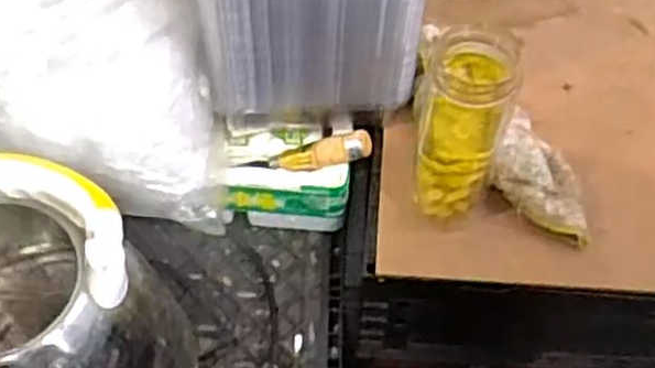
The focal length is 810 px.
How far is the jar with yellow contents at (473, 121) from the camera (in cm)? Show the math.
Edges: (483, 29), (431, 216)
Physical size ≈ 15.3 cm
Size in the image = √((483 − 431)² + (216 − 29)²) = 194 px
Depth = focal length × physical size / size in the image = 810 × 15.3 / 194 = 63.9 cm
